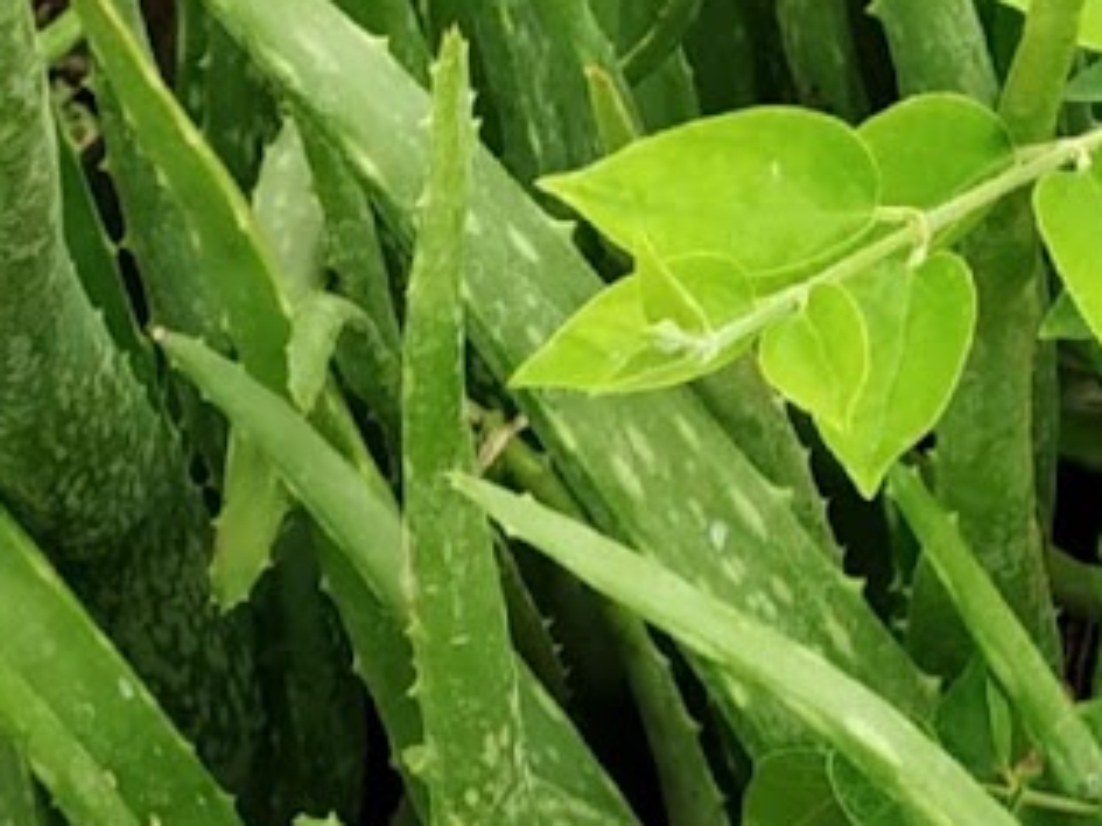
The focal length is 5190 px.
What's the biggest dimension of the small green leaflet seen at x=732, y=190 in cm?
5.0 cm.
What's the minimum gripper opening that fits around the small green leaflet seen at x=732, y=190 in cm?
2.7 cm.
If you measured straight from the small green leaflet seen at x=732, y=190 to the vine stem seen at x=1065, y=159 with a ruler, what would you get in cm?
5.0 cm.
